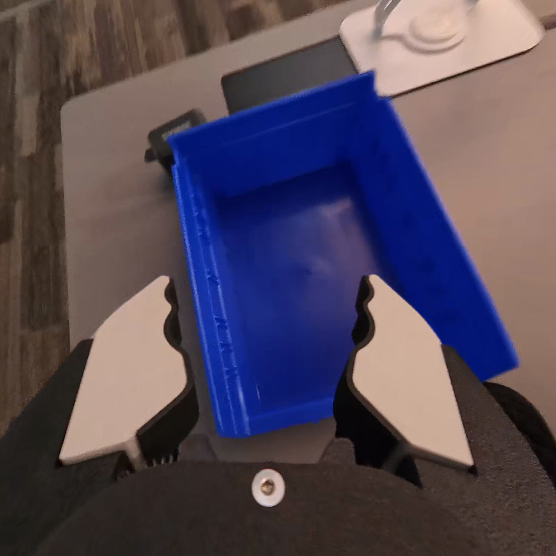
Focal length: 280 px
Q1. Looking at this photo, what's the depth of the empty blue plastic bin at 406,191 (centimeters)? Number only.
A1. 26.2

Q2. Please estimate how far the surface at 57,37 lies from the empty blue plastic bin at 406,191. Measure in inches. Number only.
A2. 101.1

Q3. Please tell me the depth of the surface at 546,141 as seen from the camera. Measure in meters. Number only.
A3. 0.343

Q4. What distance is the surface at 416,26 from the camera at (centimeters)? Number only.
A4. 40.6

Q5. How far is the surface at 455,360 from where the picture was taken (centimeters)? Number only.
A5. 8.1

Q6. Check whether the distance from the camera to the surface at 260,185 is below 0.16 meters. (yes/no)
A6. No.

